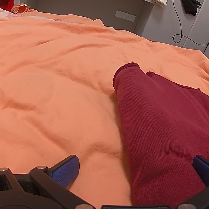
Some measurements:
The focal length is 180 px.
Where along the depth axis is the dark red knit garment seen at (x=164, y=128), counting from the camera? Answer: 14.6 cm
Please verify whether the lens is less than 39 cm from the orange bedcover seen at (x=28, y=95). (Y/N) Answer: Y
Estimate the extra distance from the camera to the surface at (x=17, y=155) compared with the surface at (x=113, y=208). Answer: 6.8 cm
Seen from the camera, which is farther off, the surface at (x=147, y=203) or the surface at (x=196, y=202)? Answer: the surface at (x=147, y=203)
